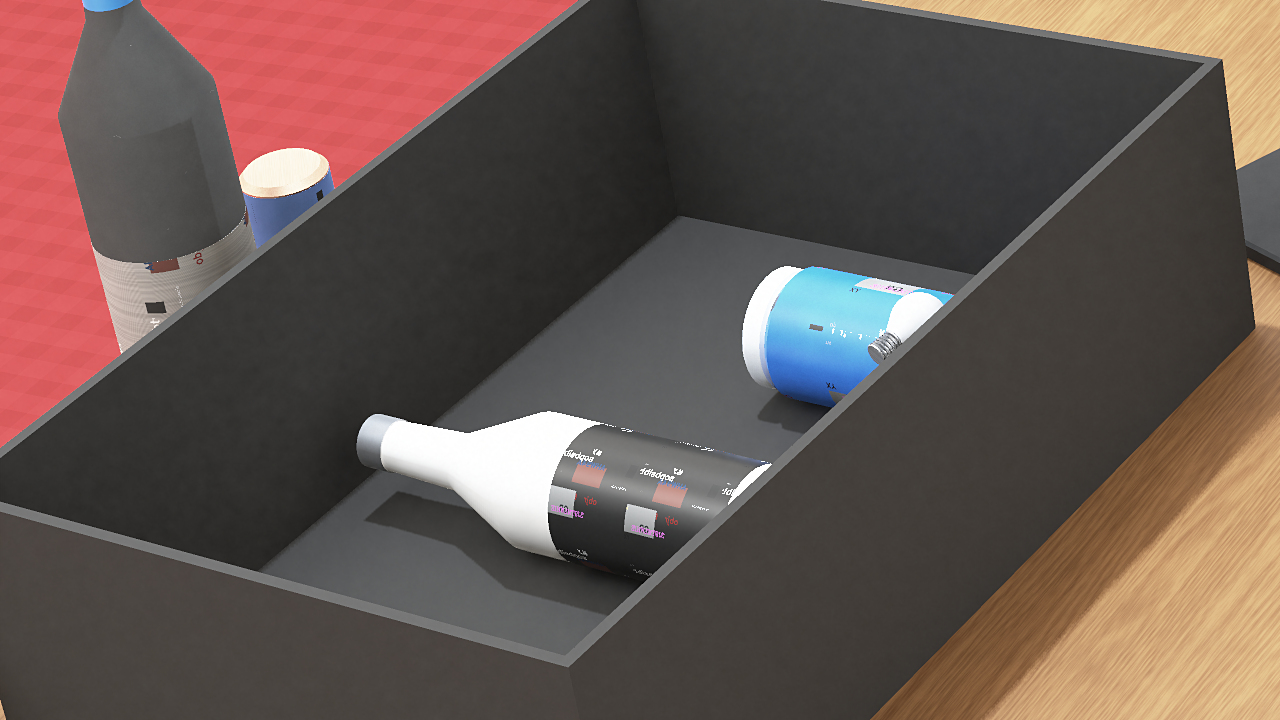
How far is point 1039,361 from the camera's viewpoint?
2407 mm

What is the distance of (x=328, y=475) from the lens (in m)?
2.584

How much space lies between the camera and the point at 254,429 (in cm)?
252.5

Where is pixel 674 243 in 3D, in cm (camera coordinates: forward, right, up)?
(278.1, 2.1, 6.9)

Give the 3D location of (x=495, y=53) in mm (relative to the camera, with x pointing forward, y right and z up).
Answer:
(5053, -156, 332)

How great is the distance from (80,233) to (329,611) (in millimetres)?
2707

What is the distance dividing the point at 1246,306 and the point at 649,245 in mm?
391

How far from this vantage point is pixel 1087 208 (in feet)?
7.933

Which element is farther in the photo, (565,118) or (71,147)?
(565,118)

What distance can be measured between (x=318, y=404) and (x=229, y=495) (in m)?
0.081

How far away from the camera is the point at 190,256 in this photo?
8.371ft

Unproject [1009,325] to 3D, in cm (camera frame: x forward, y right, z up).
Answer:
(237.6, 18.8, 1.8)

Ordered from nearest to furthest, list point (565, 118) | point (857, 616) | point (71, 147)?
point (857, 616)
point (71, 147)
point (565, 118)

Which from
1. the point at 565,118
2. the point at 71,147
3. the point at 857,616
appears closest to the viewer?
the point at 857,616

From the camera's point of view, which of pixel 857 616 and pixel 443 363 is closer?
pixel 857 616

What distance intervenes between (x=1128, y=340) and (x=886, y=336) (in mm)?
128

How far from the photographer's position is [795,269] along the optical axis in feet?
8.497

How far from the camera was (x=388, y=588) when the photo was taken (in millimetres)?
2511

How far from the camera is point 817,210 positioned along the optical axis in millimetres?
2737

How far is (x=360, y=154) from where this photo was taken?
4.905 meters

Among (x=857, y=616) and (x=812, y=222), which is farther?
(x=812, y=222)

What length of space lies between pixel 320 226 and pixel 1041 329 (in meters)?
0.408

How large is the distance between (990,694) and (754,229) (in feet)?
1.691
